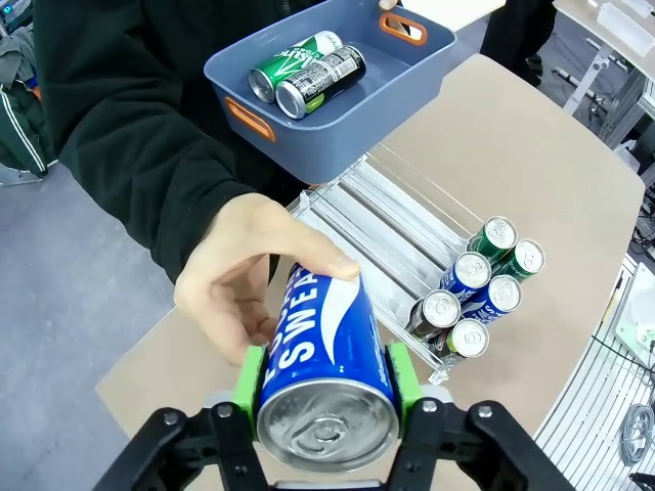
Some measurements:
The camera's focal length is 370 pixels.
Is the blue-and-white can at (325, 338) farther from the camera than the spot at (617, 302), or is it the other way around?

The spot at (617, 302) is the farther one.

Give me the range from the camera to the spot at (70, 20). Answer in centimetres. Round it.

Maybe 28 cm.

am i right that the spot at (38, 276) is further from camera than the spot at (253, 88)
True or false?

true

